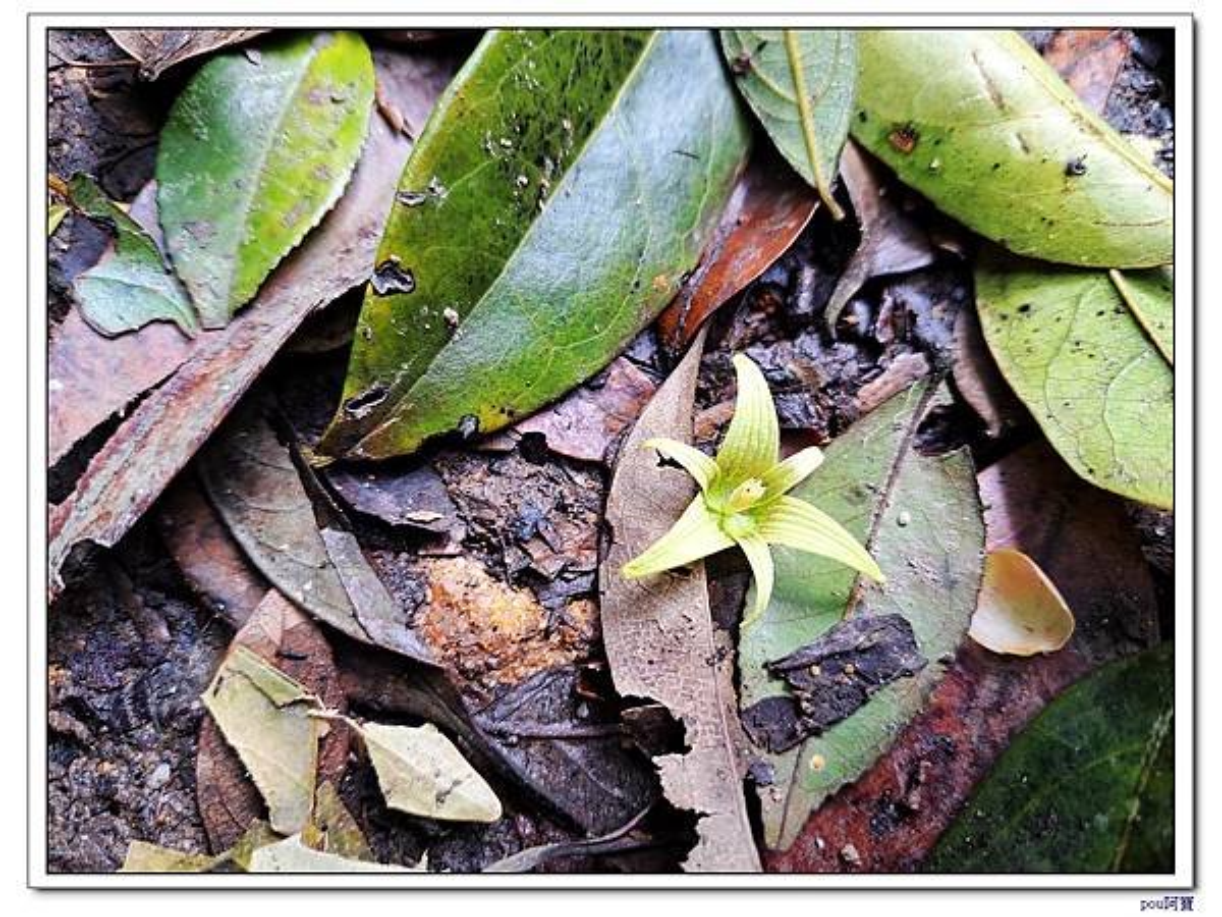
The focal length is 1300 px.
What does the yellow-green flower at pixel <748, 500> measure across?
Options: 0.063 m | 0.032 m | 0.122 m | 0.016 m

0.032 m

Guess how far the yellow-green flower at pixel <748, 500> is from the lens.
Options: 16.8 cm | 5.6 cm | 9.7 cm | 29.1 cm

16.8 cm

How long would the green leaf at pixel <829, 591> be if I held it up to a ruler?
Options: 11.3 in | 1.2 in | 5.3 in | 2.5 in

2.5 in

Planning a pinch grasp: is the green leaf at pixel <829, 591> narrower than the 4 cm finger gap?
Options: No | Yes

Yes

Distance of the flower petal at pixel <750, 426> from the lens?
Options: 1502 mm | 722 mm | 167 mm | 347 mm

167 mm

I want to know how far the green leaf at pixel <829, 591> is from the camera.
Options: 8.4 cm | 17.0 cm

17.0 cm

